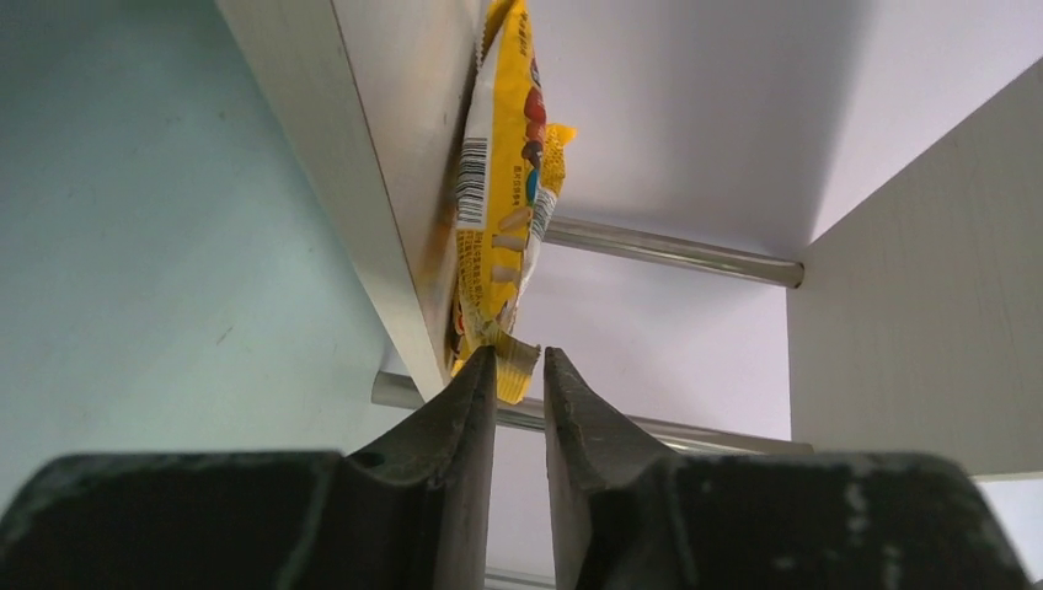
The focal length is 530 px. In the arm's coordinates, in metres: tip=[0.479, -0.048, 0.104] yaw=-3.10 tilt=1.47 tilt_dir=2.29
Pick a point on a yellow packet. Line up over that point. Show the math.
Yellow packet: pixel (498, 221)
Going straight down, the gripper lands at: (172, 307)
Error right in the image ≈ 0.036 m
Error up in the image ≈ -0.018 m, ignoring height (the point only appears above the landing spot because of the viewpoint)
Image right, in the arm's axes = (cos(yaw), sin(yaw)) = (cos(-3.10), sin(-3.10)) = (-0.999, -0.042)
Image up, in the arm's axes = (-sin(yaw), cos(yaw)) = (0.042, -0.999)
Move = error right · image right + error up · image up = 0.036 · (-0.999, -0.042) + (-0.018) · (0.042, -0.999) = (-0.037, 0.016) m
Goal = tip + move = (0.479, -0.048) + (-0.037, 0.016) = (0.442, -0.032) m
Distance to move = √((-0.037)² + 0.016²) = 0.040 m
Already lined up (within 0.02 m)? 0.040 ≥ 0.02, so no
